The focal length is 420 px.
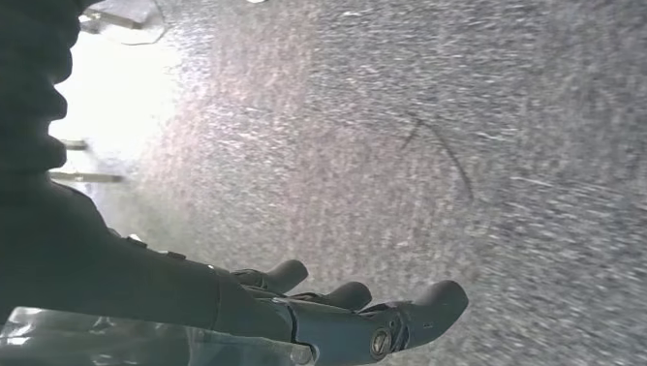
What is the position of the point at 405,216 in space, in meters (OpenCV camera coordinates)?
(0.148, 0.060, 0.743)

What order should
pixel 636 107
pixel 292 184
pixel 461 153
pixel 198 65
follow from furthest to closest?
pixel 198 65 → pixel 292 184 → pixel 461 153 → pixel 636 107

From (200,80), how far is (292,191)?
642 millimetres

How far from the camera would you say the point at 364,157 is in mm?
822

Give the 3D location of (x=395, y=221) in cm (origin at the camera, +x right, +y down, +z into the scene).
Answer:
(13.3, 7.0, 75.9)

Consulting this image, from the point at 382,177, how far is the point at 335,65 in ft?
0.92

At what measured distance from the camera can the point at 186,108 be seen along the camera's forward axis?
1511mm

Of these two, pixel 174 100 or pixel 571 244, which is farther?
pixel 174 100

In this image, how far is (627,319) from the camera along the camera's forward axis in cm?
47.5

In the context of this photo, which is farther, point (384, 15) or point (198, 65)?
point (198, 65)

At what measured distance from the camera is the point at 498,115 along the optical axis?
1.995 ft

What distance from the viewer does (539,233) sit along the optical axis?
55.8cm

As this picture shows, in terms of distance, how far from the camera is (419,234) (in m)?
0.72

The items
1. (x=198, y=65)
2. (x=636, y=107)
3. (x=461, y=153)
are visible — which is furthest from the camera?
(x=198, y=65)

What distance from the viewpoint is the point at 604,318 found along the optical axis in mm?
495

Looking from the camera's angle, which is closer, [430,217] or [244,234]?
[430,217]

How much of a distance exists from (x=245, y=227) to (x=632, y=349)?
925mm

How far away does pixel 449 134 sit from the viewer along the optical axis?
67.3 centimetres

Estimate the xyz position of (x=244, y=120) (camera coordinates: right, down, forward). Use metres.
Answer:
(-0.219, -0.175, 1.191)

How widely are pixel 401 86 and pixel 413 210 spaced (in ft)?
0.74

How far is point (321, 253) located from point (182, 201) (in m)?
0.79

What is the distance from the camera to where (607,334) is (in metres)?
0.49

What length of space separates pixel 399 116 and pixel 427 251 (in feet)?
0.81
